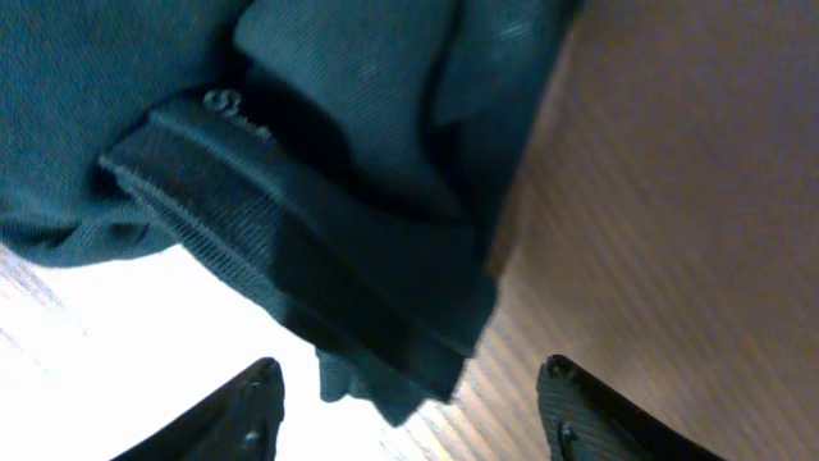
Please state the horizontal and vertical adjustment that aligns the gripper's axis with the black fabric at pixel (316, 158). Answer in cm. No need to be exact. It's 2 centimetres to the left and 5 centimetres up.
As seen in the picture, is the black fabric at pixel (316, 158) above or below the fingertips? In the picture, the black fabric at pixel (316, 158) is above the fingertips.
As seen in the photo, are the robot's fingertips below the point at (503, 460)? No.
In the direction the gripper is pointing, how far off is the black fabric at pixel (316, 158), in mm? About 20 millimetres, forward only.
